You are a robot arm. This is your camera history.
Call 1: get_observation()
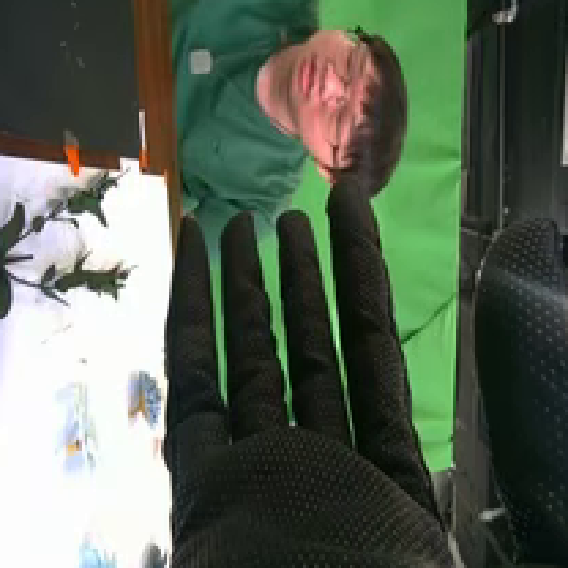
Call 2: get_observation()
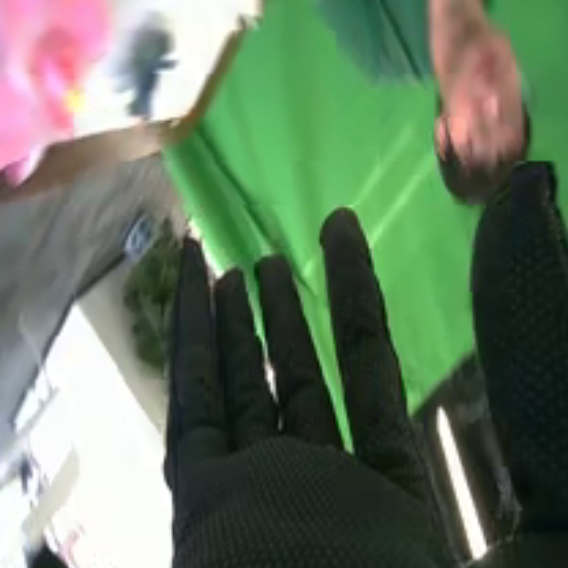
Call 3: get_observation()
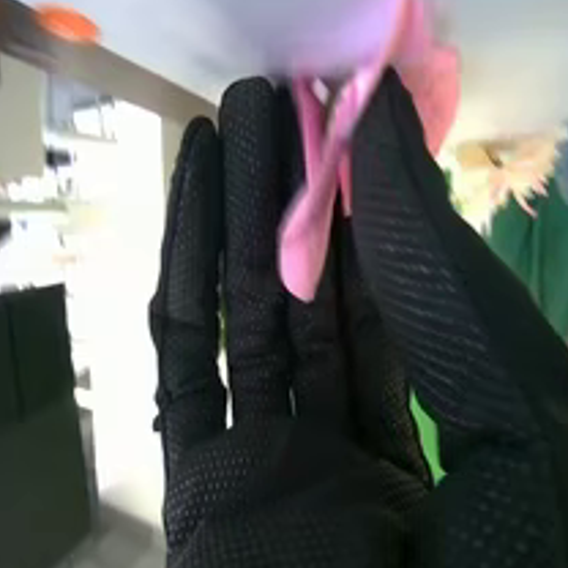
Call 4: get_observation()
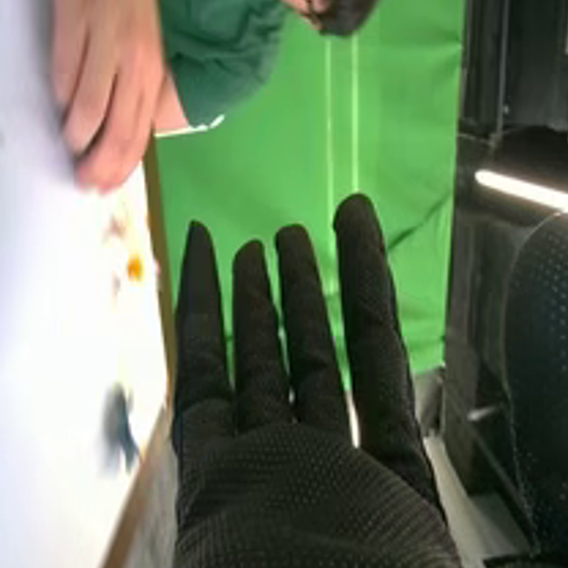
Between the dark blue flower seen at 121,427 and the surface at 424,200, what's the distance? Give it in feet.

Roughly 4.6 feet

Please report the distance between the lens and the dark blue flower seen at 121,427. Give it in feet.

Roughly 1.0 feet

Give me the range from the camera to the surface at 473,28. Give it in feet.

Roughly 7.8 feet

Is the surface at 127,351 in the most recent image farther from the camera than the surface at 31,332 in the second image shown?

No

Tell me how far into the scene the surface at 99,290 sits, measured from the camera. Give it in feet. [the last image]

Roughly 1.0 feet

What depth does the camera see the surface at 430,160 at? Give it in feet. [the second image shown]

Roughly 4.0 feet

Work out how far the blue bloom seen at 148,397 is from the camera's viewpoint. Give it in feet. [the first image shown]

Roughly 1.0 feet

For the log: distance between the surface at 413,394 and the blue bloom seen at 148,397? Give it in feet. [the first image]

Roughly 4.7 feet

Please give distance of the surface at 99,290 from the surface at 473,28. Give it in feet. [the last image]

Roughly 9.6 feet

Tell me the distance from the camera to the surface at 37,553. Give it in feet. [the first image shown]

Roughly 0.6 feet

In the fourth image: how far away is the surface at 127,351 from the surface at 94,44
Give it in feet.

Roughly 0.6 feet

